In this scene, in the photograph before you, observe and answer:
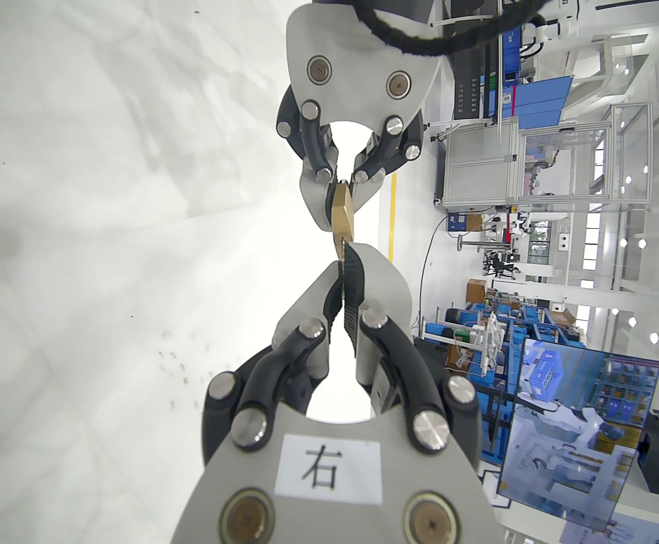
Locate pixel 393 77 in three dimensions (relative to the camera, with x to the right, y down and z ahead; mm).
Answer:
(29, -89, 114)

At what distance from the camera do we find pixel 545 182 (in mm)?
2675

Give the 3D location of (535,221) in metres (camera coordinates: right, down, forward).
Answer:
(4.889, -0.987, 5.748)

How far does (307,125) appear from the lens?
0.133 metres

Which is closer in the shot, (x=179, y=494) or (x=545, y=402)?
(x=179, y=494)

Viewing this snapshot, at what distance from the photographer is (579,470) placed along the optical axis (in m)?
1.549

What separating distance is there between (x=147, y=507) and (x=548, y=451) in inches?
102.38

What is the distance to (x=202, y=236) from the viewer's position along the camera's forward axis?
0.227 meters

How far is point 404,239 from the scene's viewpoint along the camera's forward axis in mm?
2472

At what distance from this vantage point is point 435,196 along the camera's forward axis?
10.222 ft

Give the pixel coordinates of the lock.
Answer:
(341, 213)

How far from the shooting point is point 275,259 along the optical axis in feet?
0.975

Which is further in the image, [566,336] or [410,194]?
[566,336]

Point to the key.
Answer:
(339, 251)

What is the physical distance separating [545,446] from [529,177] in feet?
8.318

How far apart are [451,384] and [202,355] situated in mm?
238

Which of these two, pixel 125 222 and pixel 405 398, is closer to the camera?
pixel 405 398

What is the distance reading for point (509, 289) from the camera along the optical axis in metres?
6.176

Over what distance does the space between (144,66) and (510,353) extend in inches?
174.41
